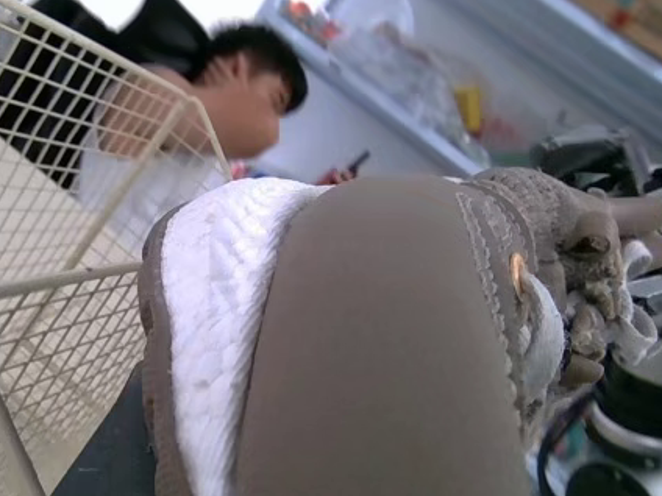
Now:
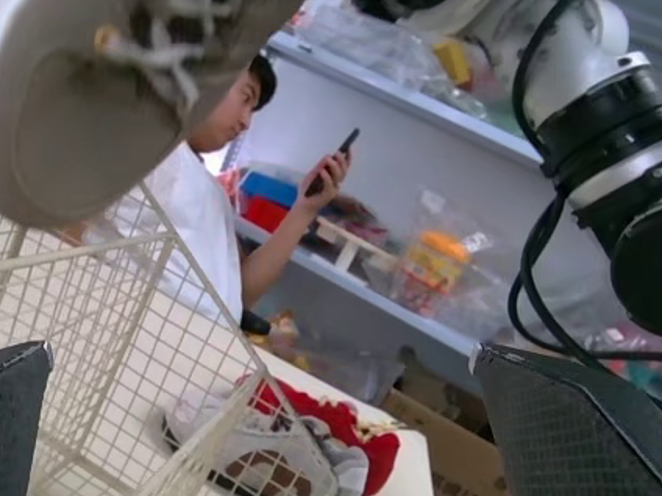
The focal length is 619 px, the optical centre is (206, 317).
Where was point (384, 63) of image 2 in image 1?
[406, 95]
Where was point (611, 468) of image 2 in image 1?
on the gripper
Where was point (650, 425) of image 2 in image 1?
on the gripper
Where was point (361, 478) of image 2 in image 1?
out of view
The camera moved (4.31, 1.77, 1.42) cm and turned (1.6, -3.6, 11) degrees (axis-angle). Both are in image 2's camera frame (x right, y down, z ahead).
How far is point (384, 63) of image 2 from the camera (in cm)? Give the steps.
In image 1: (406, 95)
Lens distortion: small
With the camera's turn undone = (406, 95) rotated by (-1.6, 3.6, -11) degrees = (402, 72)
Disparity in x = 402 - 384 = 18 px
Pixels from centre = 402 - 206 = 196 px
Depth = (focal length * move right - pixels from centre * move ahead) / disparity = (619 * 4.31 - 196 * 1.42) / 18 = (2667.89 - 278.32) / 18 = 2389.57 / 18 = 132.8 cm
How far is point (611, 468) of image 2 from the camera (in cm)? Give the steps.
In image 1: it moves with the camera, so can't triangulate
Depth by eye ≈ 6.8 cm
